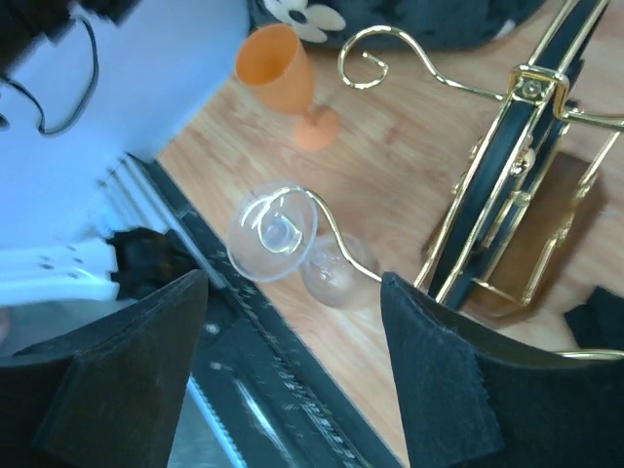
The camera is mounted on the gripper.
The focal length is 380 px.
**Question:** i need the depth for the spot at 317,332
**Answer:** The depth is 48.6 centimeters.

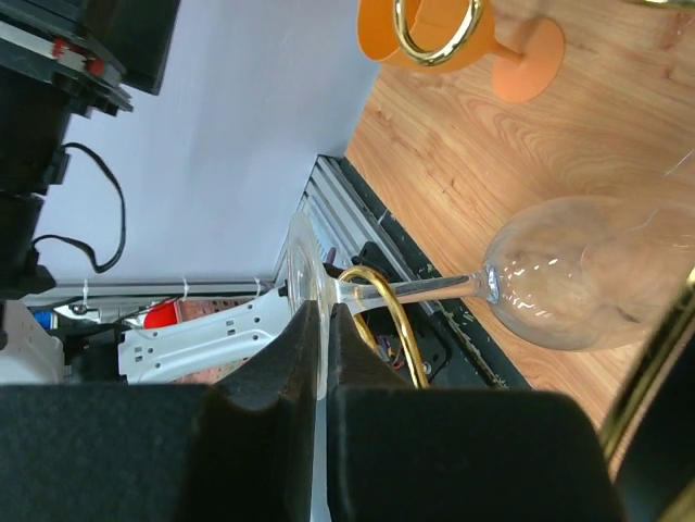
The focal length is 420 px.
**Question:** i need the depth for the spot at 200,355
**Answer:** The depth is 43.6 centimeters.

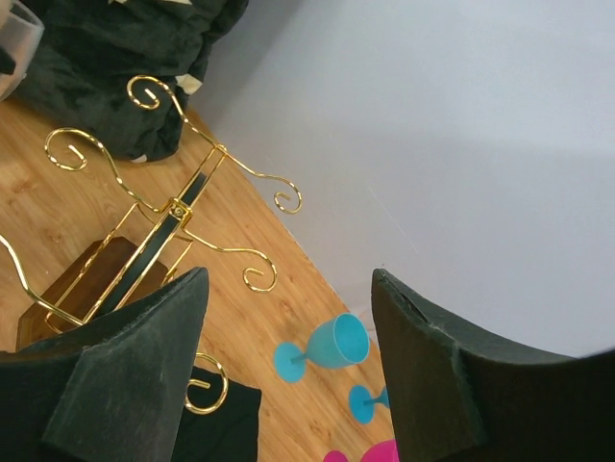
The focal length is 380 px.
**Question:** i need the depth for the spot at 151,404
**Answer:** The depth is 9.4 centimeters.

